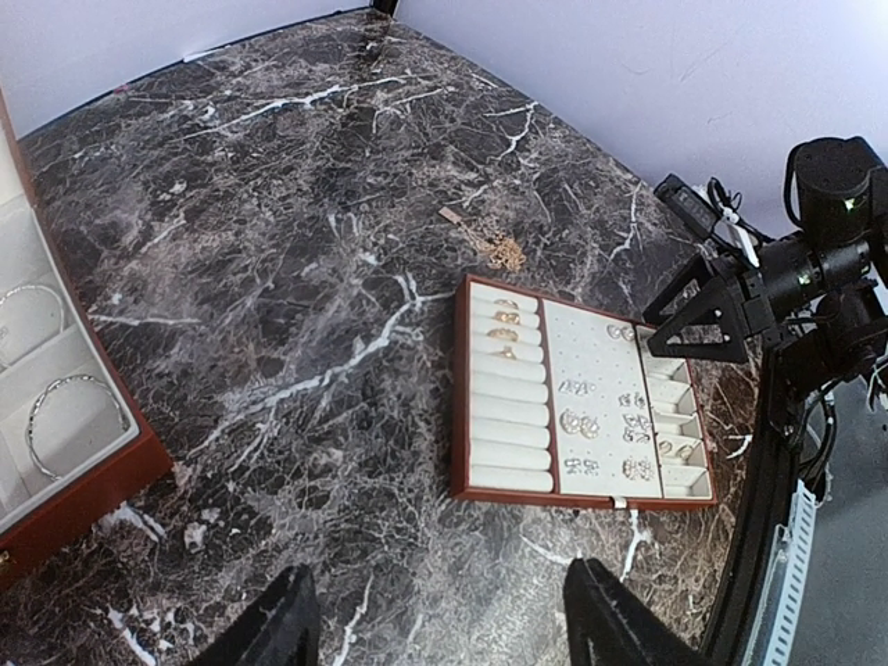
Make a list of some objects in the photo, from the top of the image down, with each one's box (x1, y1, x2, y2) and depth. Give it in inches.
- brown jewelry box: [0, 139, 172, 590]; 6.5 in
- brown jewelry box: [451, 275, 717, 511]; 12.1 in
- brown jewelry tray: [451, 275, 717, 511]; 10.4 in
- earring: [559, 409, 581, 434]; 11.9 in
- earring: [580, 416, 601, 440]; 12.0 in

